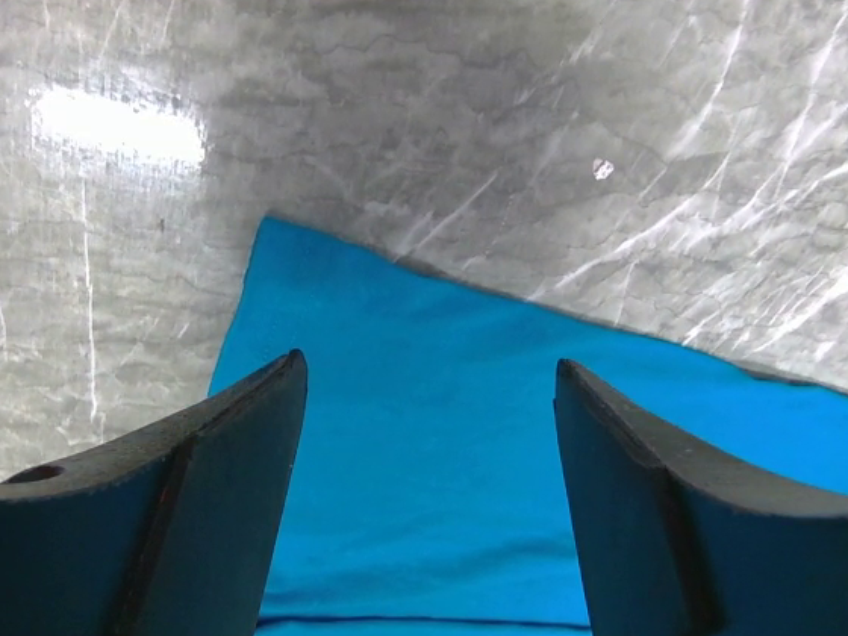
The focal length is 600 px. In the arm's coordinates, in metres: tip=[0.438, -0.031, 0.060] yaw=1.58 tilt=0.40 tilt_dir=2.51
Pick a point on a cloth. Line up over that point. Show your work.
Cloth: pixel (426, 533)
Going straight down, the gripper lands at: (399, 280)
Gap right in the image: about 0.007 m
Gap up in the image: about -0.135 m
Image right, in the arm's axes = (cos(yaw), sin(yaw)) = (cos(1.58), sin(1.58)) = (-0.009, 1.000)
Image up, in the arm's axes = (-sin(yaw), cos(yaw)) = (-1.000, -0.009)
Move = gap right * image right + gap up * image up = 0.007 * (-0.009, 1.000) + (-0.135) * (-1.000, -0.009) = (0.135, 0.008) m
New position = tip + move = (0.438, -0.031) + (0.135, 0.008) = (0.573, -0.023) m
Distance to move = sqrt(0.135^2 + 0.008^2) = 0.135 m
Already lined up (within 0.02 m)? 0.135 >= 0.02, so no
